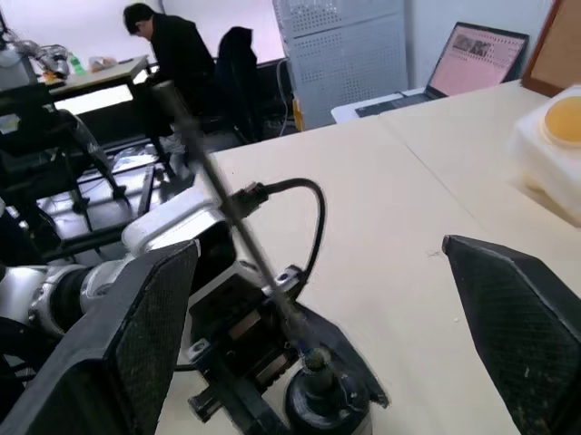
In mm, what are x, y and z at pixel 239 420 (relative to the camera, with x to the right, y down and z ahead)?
(-20, 88, 153)

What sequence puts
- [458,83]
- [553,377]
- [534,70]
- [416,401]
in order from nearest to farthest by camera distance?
[553,377]
[416,401]
[534,70]
[458,83]

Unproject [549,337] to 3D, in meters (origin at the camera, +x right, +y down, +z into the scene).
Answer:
(0.047, 0.021, 0.063)

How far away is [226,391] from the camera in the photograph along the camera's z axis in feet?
0.55

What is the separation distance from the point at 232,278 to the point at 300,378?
0.214ft

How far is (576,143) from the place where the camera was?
1.140 ft

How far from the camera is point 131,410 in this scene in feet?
0.20

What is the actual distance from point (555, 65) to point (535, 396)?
75.1 cm

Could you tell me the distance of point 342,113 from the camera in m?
1.11

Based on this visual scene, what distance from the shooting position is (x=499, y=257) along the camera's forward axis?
0.255ft

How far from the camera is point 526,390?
68mm

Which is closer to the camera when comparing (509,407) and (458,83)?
(509,407)

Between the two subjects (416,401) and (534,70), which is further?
(534,70)

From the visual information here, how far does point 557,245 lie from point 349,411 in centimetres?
33.0

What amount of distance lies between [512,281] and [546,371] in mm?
17

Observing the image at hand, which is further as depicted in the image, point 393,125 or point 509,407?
point 393,125

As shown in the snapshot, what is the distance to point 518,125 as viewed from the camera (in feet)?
1.27

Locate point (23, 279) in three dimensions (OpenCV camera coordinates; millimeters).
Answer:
(-242, 58, 327)

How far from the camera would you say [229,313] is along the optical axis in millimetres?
183

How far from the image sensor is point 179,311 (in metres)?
0.09

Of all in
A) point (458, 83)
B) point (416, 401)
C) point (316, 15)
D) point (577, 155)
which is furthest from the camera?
point (316, 15)

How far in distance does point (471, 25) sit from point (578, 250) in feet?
2.70

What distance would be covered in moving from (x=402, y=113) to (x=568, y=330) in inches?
27.58
